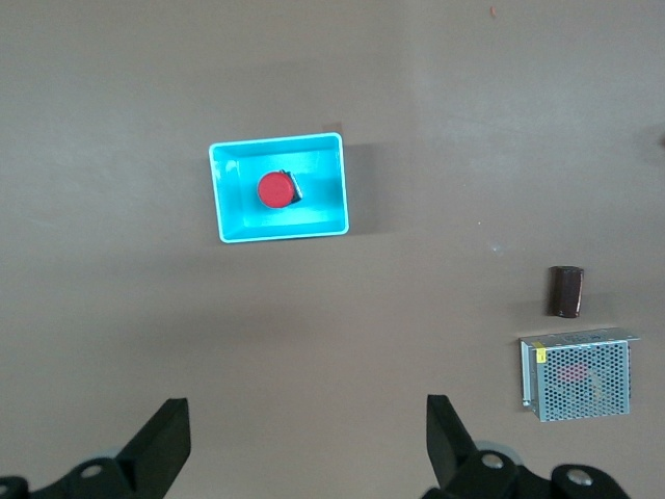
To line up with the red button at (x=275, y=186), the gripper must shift left.
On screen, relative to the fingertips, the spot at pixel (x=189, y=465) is lower.
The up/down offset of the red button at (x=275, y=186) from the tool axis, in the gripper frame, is 11 cm up.
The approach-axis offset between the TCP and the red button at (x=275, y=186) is 25 cm.
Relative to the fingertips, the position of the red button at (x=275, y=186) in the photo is higher.
